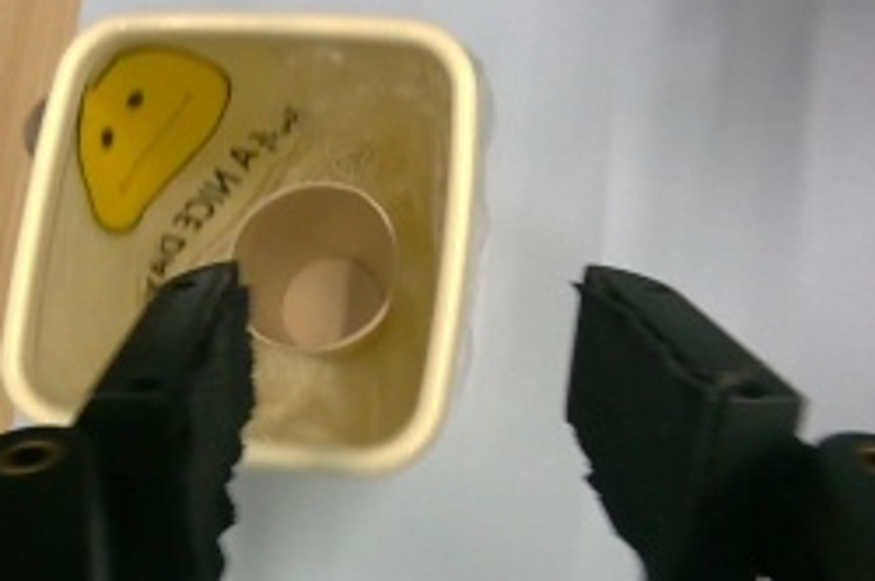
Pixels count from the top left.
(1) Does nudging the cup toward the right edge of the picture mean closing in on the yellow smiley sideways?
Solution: No
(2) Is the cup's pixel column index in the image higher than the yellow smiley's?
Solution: Yes
